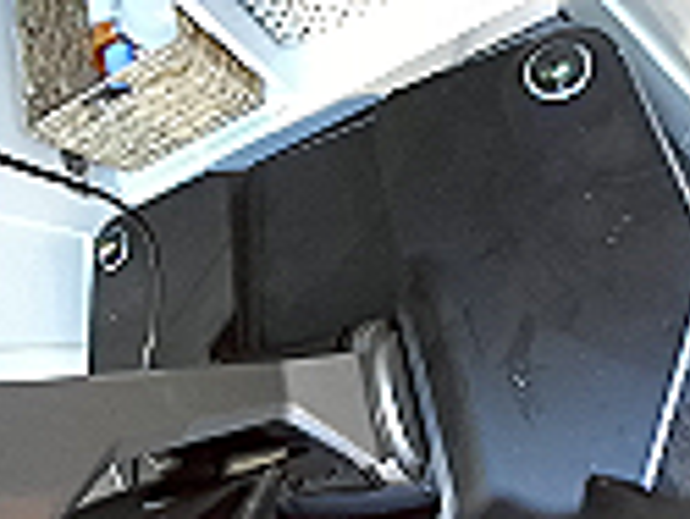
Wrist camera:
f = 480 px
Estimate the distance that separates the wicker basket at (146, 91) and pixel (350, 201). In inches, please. 14.8 inches
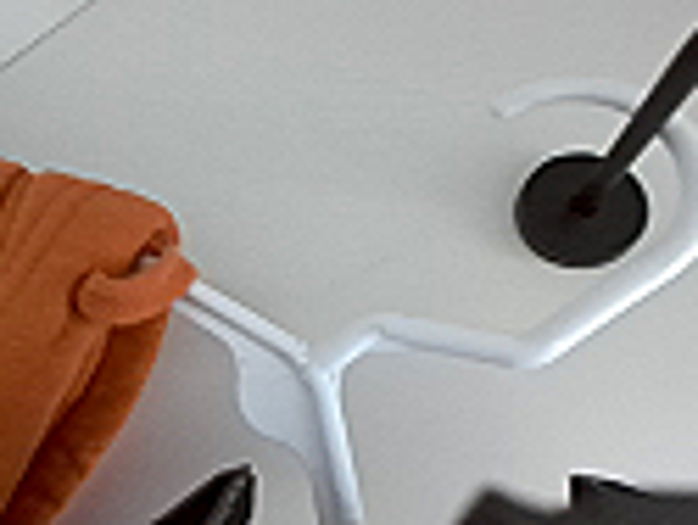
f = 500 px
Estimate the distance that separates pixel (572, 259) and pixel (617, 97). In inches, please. 2.8 inches
